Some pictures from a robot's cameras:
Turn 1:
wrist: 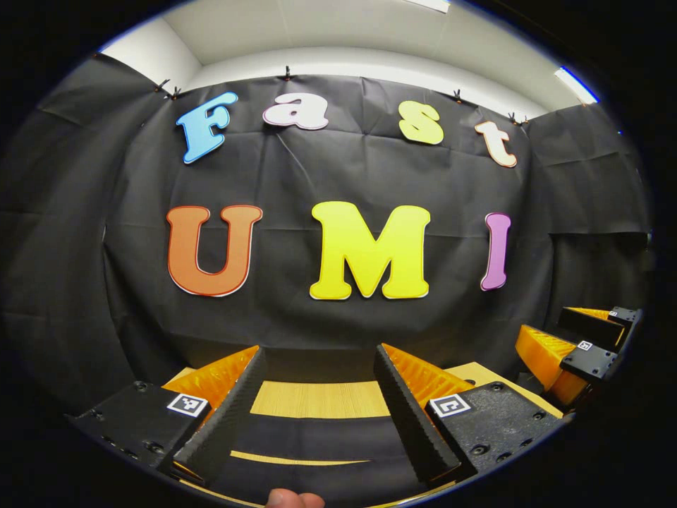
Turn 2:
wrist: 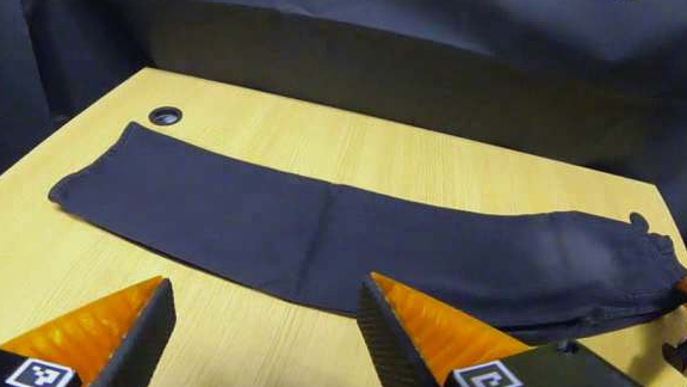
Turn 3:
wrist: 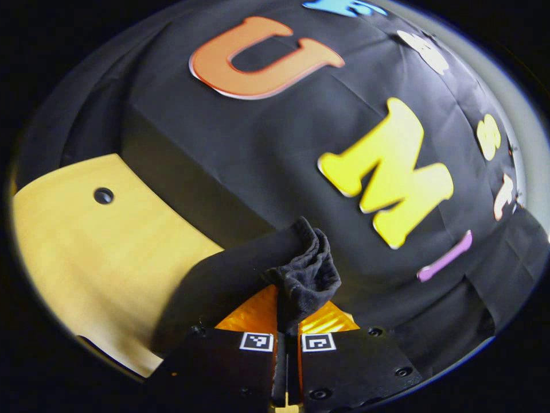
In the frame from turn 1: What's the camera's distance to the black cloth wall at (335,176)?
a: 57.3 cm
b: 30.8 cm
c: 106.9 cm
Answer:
a
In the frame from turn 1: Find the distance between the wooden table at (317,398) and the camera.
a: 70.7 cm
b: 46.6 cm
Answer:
b
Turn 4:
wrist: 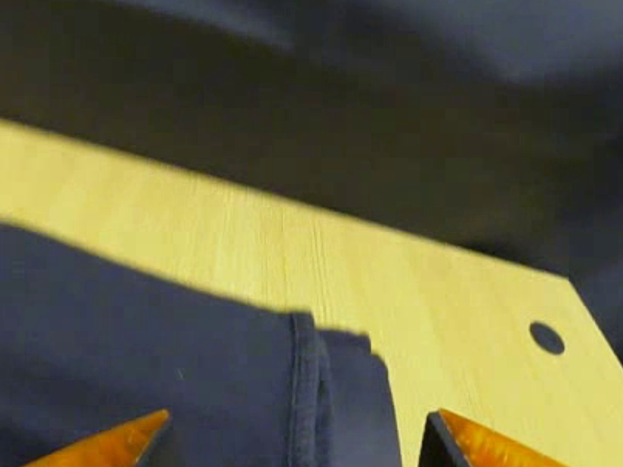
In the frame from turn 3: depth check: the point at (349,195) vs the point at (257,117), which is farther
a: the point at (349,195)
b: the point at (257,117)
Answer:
a
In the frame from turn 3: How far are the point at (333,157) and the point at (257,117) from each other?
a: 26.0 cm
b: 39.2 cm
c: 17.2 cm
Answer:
c
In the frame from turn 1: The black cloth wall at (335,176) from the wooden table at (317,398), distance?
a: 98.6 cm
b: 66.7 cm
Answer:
b
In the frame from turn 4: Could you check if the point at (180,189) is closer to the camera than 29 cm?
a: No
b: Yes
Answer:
a
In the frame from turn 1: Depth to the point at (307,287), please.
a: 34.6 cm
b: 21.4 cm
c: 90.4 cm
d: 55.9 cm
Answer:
d
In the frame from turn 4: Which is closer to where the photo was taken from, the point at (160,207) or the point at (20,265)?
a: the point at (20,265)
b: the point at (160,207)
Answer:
a
